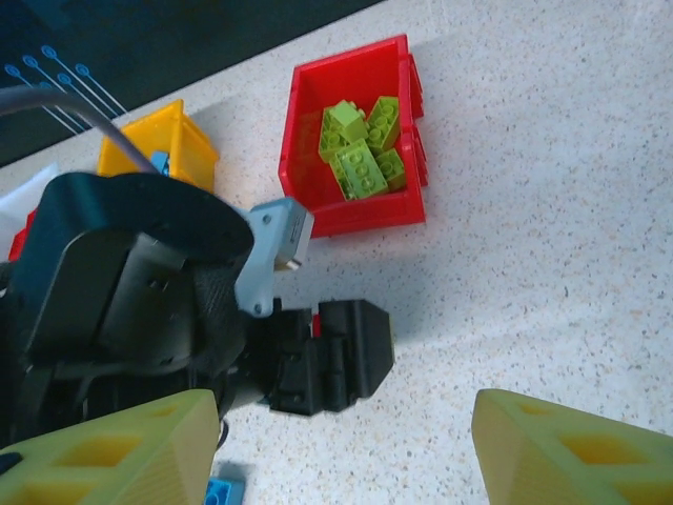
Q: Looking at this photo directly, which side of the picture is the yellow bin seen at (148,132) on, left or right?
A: left
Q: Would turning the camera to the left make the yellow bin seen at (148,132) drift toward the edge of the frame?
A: no
